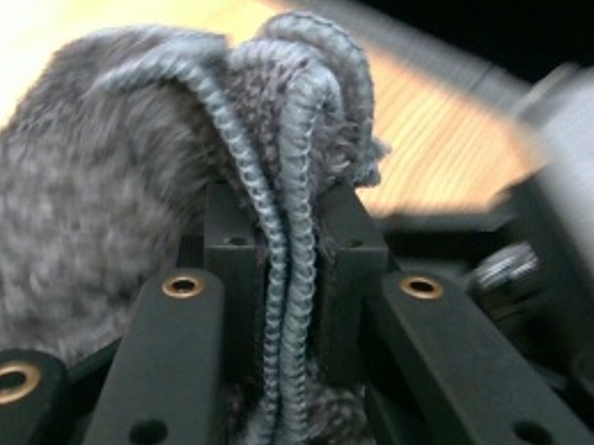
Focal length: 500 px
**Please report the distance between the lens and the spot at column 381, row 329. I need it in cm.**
7.5 cm

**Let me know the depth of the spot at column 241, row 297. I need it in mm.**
85 mm

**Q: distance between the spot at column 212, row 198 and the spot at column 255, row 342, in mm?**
29 mm

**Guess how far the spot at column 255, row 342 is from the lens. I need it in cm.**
8.9 cm

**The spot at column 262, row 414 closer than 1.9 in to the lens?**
no

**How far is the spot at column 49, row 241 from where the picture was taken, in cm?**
11.5 cm

